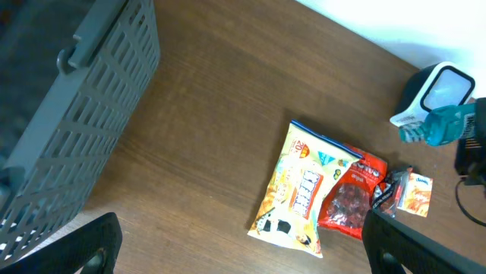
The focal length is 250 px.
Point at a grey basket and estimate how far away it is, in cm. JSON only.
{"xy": [56, 156], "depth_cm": 23.4}
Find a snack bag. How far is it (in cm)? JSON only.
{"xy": [316, 159], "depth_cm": 43.3}
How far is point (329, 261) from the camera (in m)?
0.466
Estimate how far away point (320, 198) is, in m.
0.430
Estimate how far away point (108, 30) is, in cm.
22.0
